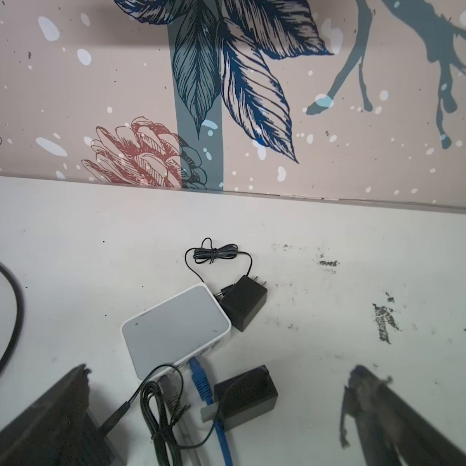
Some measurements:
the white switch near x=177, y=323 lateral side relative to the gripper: Left
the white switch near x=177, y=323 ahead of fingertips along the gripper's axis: 14.4 cm
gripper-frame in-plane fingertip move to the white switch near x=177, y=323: Left: 4.2 cm, then down: 12.0 cm
